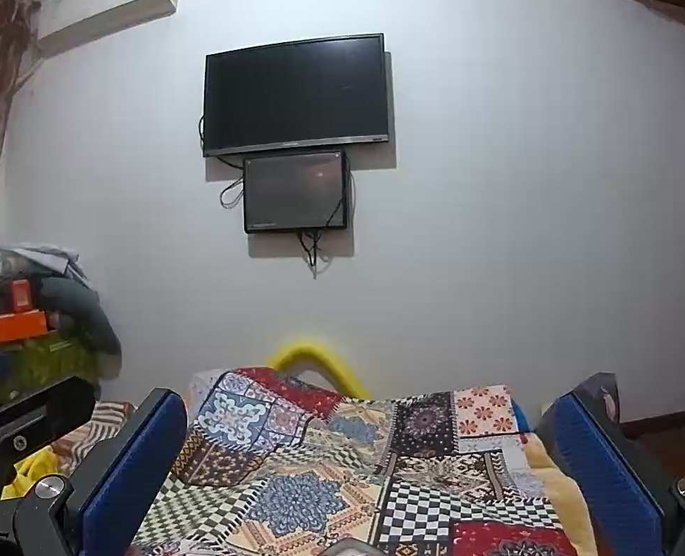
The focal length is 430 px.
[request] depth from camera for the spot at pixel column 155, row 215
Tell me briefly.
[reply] Approximately 1.74 meters.
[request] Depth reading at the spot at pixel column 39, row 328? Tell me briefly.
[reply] Roughly 1.42 meters.
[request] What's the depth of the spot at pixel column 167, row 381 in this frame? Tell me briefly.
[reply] Around 1.81 meters.
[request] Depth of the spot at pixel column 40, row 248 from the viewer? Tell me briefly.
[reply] 1.59 meters from the camera.
